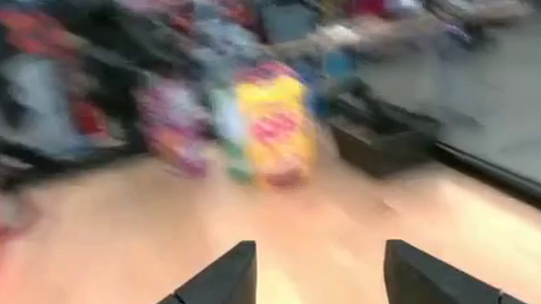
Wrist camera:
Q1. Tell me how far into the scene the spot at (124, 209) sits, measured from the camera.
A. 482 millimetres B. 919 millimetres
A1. A

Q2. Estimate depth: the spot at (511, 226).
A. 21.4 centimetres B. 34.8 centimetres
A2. B

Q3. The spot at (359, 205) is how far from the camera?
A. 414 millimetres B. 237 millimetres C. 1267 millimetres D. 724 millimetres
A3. A

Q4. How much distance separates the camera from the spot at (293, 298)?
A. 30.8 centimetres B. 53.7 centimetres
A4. A

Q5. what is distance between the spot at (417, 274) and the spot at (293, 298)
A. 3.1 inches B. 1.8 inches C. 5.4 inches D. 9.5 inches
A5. D

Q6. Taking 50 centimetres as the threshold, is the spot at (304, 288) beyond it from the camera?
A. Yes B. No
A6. B

